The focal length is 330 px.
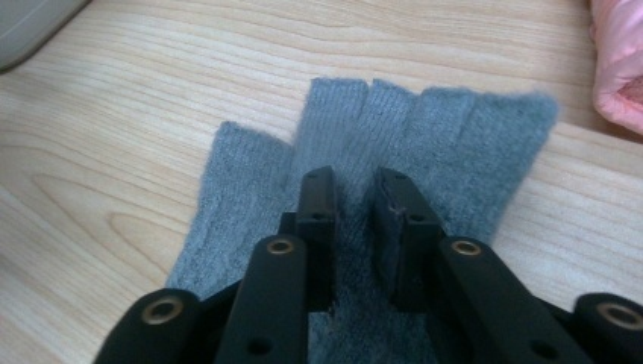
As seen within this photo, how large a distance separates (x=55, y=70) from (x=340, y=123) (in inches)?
6.74

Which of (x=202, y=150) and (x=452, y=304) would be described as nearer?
(x=452, y=304)

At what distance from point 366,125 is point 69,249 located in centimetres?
12.4

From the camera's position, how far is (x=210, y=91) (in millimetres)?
157

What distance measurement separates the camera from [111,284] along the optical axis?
0.392 feet

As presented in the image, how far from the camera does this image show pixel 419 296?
0.256 feet

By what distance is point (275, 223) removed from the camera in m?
0.099

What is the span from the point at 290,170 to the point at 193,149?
5.6 centimetres

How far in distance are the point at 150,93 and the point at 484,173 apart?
0.153 meters

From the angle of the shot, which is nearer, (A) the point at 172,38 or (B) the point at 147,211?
(B) the point at 147,211

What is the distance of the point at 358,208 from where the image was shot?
0.323 ft

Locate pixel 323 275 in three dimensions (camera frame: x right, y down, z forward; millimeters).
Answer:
(1, 21, 75)

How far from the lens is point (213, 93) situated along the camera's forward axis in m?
0.156

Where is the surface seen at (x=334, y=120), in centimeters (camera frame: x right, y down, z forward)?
(0.5, -2.2, 11.9)

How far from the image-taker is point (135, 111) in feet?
0.518

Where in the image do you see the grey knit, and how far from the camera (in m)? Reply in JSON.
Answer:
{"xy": [423, 120], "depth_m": 0.107}

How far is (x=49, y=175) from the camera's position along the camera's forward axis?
0.482 feet
